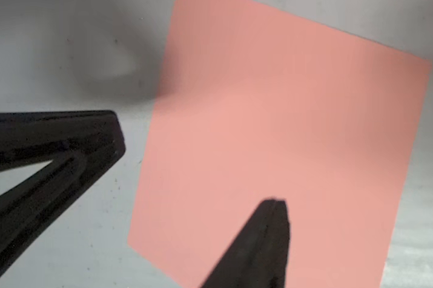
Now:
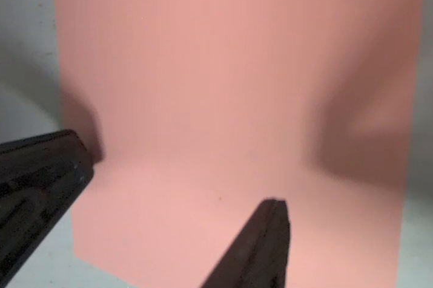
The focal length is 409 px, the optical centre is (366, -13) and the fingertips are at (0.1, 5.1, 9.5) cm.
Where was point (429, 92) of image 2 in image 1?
[424, 163]
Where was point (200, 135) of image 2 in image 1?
[246, 167]
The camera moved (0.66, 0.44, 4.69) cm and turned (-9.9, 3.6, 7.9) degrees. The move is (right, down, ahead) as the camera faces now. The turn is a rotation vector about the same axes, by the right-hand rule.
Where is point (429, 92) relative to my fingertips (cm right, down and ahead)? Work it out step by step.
Match in image 1: (424, 163)
Lens distortion: small, but non-square pixels can throw off triangulation
Depth by eye ~ 9.7 cm
Right of the camera ~ 1.5 cm
Down from the camera ~ 2.3 cm
Offset = (right, down, depth) - fingertips = (1.5, 2.3, 9.7) - (0.1, 5.1, 9.5) = (1.4, -2.8, 0.2) cm
Between the fingers? no
